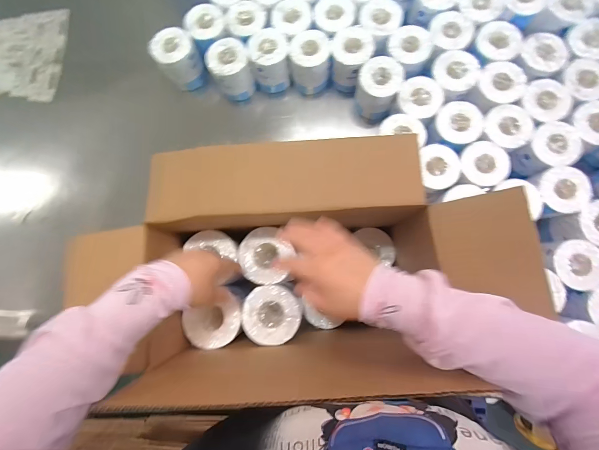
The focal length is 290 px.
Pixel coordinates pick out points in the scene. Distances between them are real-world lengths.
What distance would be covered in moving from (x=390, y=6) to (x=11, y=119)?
1.04 meters

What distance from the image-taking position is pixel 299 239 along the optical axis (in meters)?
0.37

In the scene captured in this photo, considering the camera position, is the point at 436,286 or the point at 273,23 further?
the point at 273,23

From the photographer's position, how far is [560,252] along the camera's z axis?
58.9 cm

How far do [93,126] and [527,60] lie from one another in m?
1.20

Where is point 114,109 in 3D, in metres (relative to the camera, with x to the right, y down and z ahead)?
(-0.608, -0.378, 0.950)

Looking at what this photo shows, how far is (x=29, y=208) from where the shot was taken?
86.8 centimetres

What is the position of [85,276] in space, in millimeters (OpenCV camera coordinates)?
(-339, 81, 459)

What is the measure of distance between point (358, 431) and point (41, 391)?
0.902 ft

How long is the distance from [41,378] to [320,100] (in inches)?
31.06

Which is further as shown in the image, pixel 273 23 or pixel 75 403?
pixel 273 23

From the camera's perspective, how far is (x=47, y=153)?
84.5 cm

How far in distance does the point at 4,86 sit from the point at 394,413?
4.106 feet

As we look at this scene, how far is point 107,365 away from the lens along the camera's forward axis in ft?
0.96

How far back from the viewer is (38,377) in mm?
258

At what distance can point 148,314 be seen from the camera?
1.006 ft

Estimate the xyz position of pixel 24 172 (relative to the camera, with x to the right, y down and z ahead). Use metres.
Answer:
(-0.780, -0.148, 0.823)

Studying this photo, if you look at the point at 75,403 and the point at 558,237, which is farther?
the point at 558,237

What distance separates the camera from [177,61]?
28.35 inches

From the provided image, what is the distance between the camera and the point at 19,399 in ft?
0.81

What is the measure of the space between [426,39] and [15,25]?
3.703 feet

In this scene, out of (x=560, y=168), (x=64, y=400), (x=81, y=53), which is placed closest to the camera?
(x=64, y=400)

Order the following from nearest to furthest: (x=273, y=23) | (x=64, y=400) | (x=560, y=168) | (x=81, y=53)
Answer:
(x=64, y=400) → (x=560, y=168) → (x=273, y=23) → (x=81, y=53)
